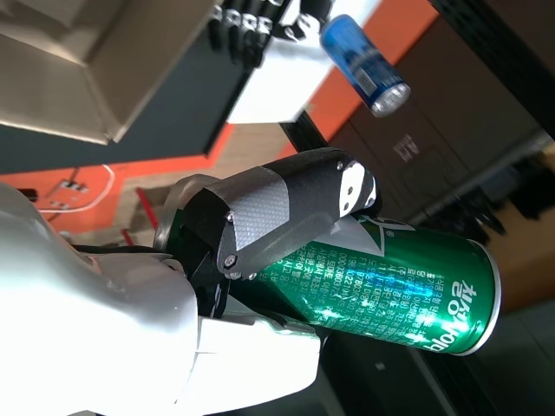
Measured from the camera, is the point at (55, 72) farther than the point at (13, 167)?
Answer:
Nope.
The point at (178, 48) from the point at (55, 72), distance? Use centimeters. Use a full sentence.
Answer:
The actual distance between the point at (178, 48) and the point at (55, 72) is close to 12.5 centimetres.
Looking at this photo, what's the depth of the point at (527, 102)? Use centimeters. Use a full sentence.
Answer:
The distance between the lens and the point at (527, 102) is 46.5 centimetres.
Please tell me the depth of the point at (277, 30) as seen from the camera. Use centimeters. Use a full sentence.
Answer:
From the viewpoint of this photo, the point at (277, 30) is 40.9 centimetres away.
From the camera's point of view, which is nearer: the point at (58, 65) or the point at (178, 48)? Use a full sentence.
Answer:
Comparing the point at (58, 65) with the point at (178, 48), the nearer to the camera is the point at (178, 48).
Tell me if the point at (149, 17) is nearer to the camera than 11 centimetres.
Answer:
Nope.
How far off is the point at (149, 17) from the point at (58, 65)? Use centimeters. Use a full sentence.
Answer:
The vector from the point at (58, 65) to the point at (149, 17) has a length of 10.0 centimetres.
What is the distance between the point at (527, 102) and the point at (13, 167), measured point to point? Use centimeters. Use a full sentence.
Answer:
The distance of the point at (527, 102) from the point at (13, 167) is about 66.1 centimetres.
